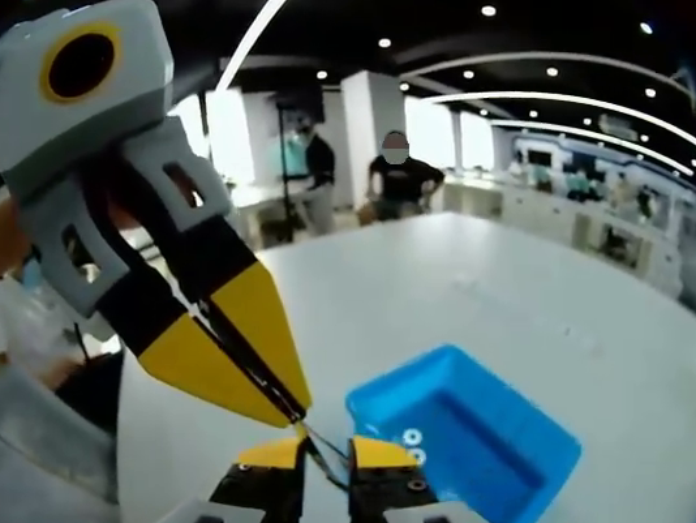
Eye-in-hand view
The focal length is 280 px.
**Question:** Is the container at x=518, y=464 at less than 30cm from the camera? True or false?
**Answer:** True.

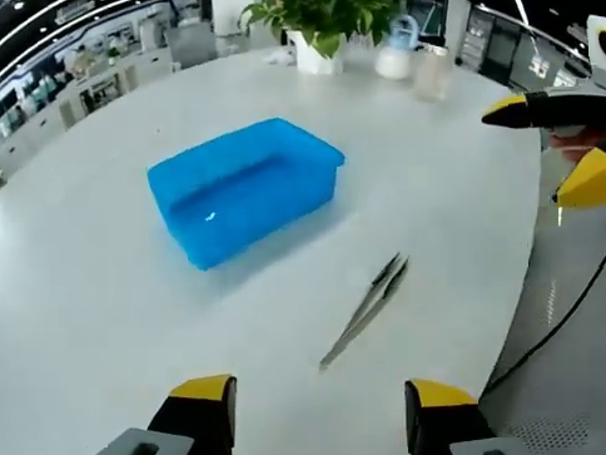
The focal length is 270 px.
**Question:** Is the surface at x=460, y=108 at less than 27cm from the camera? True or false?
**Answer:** False.

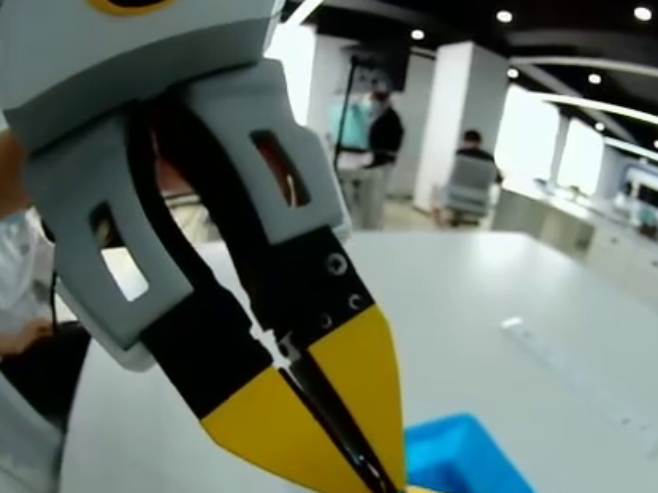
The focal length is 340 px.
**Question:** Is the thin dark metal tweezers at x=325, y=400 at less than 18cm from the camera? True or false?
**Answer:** True.

